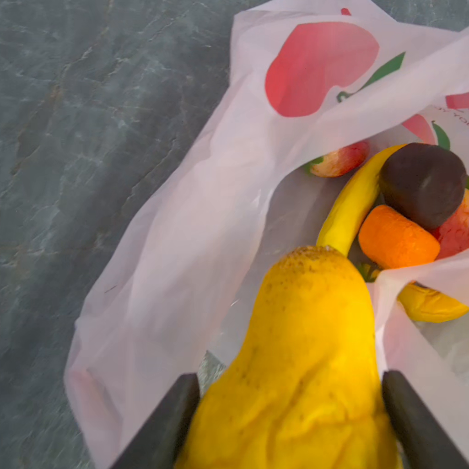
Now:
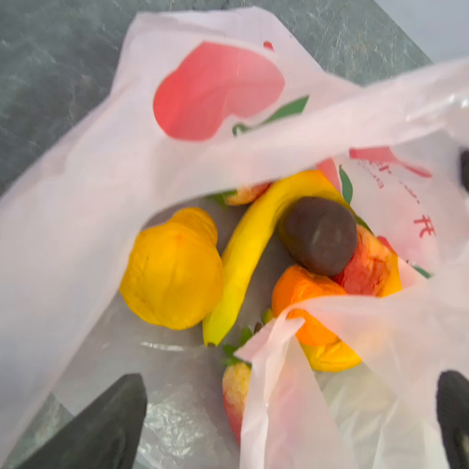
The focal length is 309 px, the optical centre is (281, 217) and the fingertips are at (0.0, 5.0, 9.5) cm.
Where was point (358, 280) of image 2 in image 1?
[456, 237]
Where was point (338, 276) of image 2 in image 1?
[437, 231]
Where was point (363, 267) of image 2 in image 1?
[460, 224]
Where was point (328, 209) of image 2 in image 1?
[440, 156]
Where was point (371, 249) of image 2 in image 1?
[468, 204]
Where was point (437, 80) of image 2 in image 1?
out of view
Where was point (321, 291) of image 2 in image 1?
[426, 243]
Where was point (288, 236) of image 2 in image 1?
[394, 188]
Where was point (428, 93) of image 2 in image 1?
out of view
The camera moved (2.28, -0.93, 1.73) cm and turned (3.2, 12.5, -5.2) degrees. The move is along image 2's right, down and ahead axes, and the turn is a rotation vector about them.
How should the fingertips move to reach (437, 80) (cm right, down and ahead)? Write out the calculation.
Same point in image 1: out of view, so can't triangulate
Depth by eye ~ 8.8 cm
Right of the camera ~ 4.4 cm
Down from the camera ~ -3.6 cm
Offset = (right, down, depth) - fingertips = (4.4, -3.6, 8.8) - (0.0, 5.0, 9.5) = (4.4, -8.6, -0.7) cm
If I closed now, would that point be between the fingertips? no
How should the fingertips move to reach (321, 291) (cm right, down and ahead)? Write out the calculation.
Same point in image 1: (426, 243)
Lens distortion: small
Without the rotation = (426, 243) rotated by (-3.2, -12.5, 5.2) degrees = (348, 267)
Parallax in x = 348 - 321 = 27 px
Pixels from centre = 348 - 281 = 67 px
Depth = (focal length * move right - pixels from centre * move ahead) / parallax = (309 * 2.28 - 67 * 1.73) / 27 = (704.52 - 115.91) / 27 = 588.61 / 27 = 21.8 cm
Right of the camera ~ 2.8 cm
Down from the camera ~ 4.9 cm
Offset = (right, down, depth) - fingertips = (2.8, 4.9, 21.8) - (0.0, 5.0, 9.5) = (2.8, -0.1, 12.3) cm
If I closed now, would that point be between the fingertips? no
